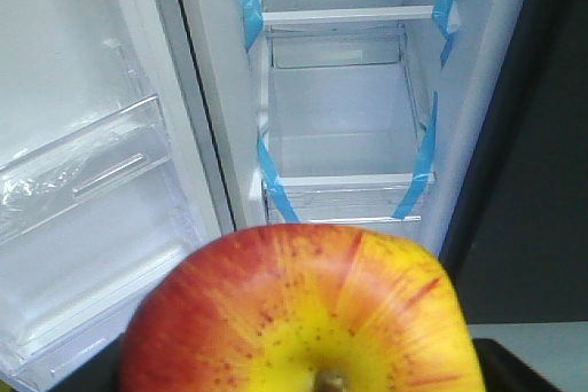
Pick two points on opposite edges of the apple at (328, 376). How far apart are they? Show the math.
Real size ≈ 6.2 cm
Edges: (120, 376), (480, 376)
Size in pixels = 480 - 120 = 360 px
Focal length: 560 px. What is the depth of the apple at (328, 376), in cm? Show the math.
Distance from the camera = focal length · real size / size in pixels = 560 · 6.2 / 360 = 9.6 cm
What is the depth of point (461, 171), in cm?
87.3
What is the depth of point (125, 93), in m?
0.565
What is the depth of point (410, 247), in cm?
10.8
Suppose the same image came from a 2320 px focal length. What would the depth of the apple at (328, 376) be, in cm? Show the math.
Distance from the camera = focal length · real size / size in pixels = 2320 · 6.2 / 360 = 40.0 cm
